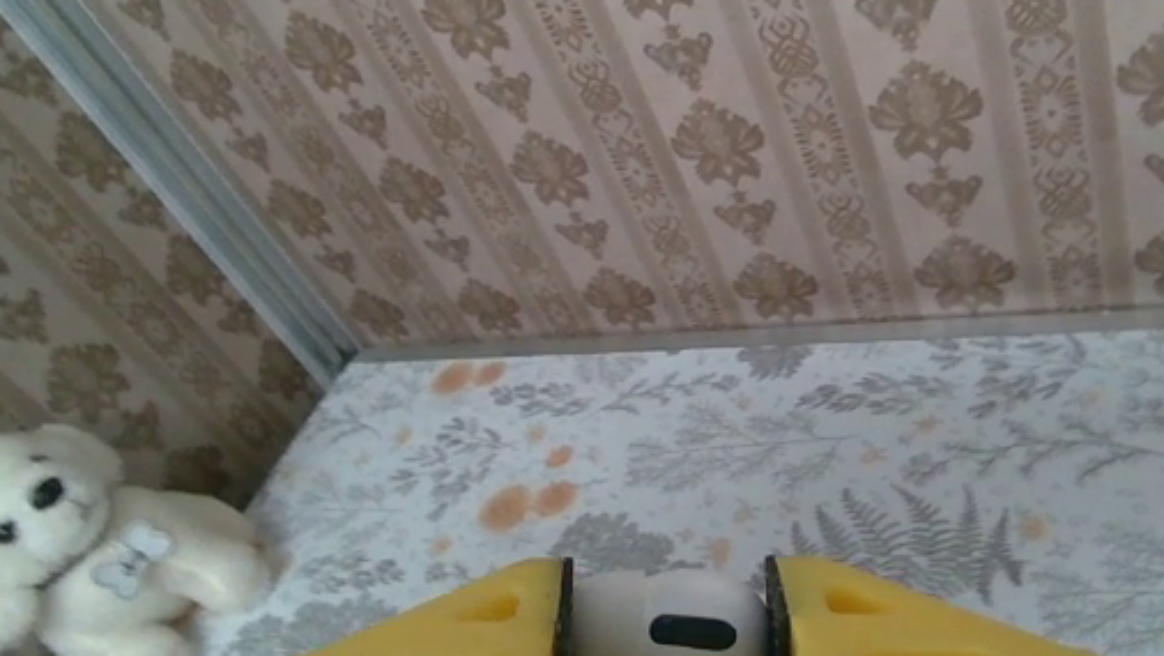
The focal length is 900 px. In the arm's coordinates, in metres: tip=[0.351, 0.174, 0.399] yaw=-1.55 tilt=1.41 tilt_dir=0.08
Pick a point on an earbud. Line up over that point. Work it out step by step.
Earbud: pixel (670, 643)
Where the gripper would land: (671, 604)
Error right in the picture ~ 0.002 m
Error up in the picture ~ -0.008 m
Picture right, in the arm's axes = (cos(yaw), sin(yaw)) = (cos(-1.55), sin(-1.55)) = (0.021, -1.000)
Picture up, in the arm's axes = (-sin(yaw), cos(yaw)) = (1.000, 0.021)
Move = error right * picture right + error up * picture up = 0.002 * (0.021, -1.000) + (-0.008) * (1.000, 0.021) = (-0.008, -0.002) m
Goal = tip + move = (0.351, 0.174) + (-0.008, -0.002) = (0.343, 0.172) m
Length of the move = sqrt((-0.008)**2 + (-0.002)**2) = 0.008 m
Lined up before the move (within 0.02 m)? 0.008 < 0.02, so yes
